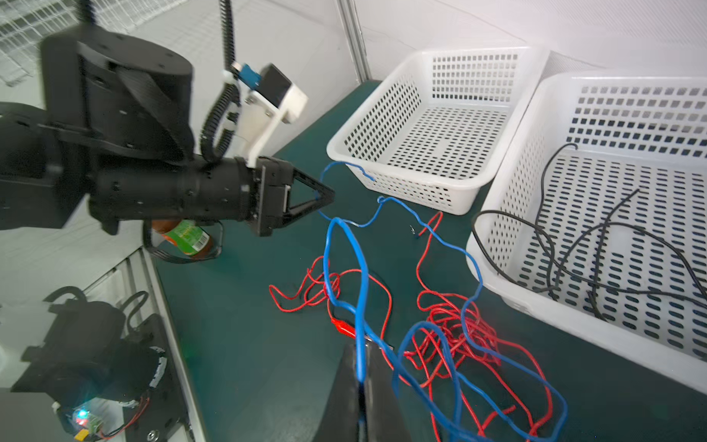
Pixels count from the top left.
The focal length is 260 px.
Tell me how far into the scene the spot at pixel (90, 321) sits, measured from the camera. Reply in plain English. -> From the viewpoint of this photo, the spot at pixel (90, 321) is 31.7 cm away.
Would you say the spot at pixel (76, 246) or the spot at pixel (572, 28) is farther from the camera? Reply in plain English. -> Of the spot at pixel (76, 246) and the spot at pixel (572, 28), the one sitting further away is the spot at pixel (76, 246).
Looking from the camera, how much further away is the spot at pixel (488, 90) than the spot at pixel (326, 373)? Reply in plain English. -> Subtracting the depth of the spot at pixel (326, 373) from that of the spot at pixel (488, 90) gives 18.1 cm.
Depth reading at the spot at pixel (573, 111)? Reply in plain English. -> The spot at pixel (573, 111) sits 36.6 cm from the camera.
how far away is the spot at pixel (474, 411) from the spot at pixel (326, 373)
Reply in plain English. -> The real-world distance between the spot at pixel (326, 373) and the spot at pixel (474, 411) is approximately 16.5 cm.
